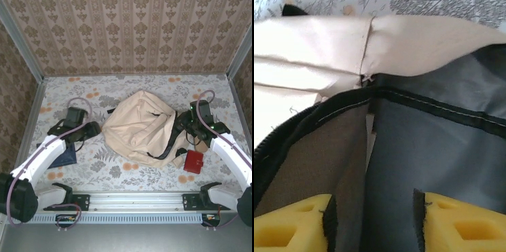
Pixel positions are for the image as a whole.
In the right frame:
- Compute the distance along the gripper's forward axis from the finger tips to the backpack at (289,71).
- Roughly 165 millimeters.
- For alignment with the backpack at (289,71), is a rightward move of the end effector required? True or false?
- false
